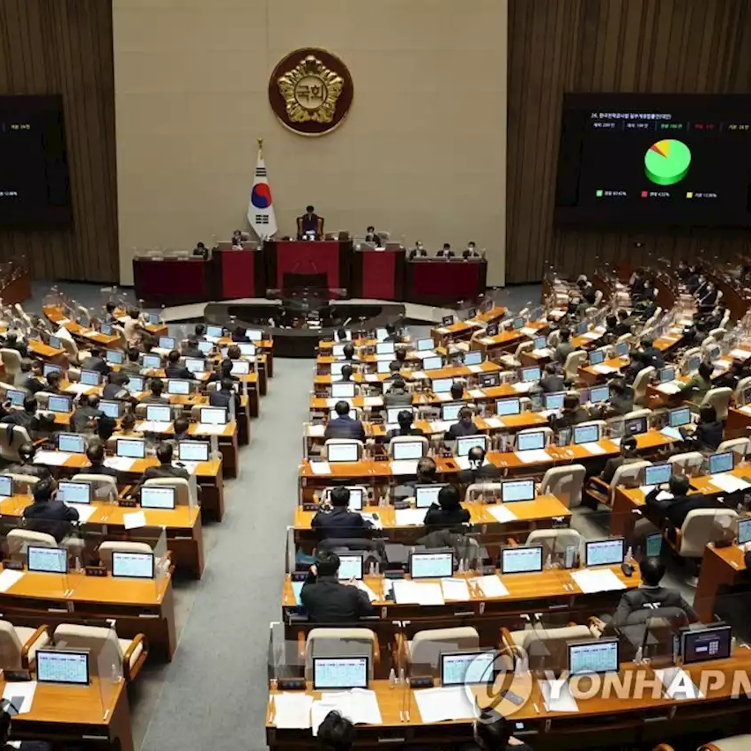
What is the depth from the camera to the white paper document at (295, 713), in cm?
512.9
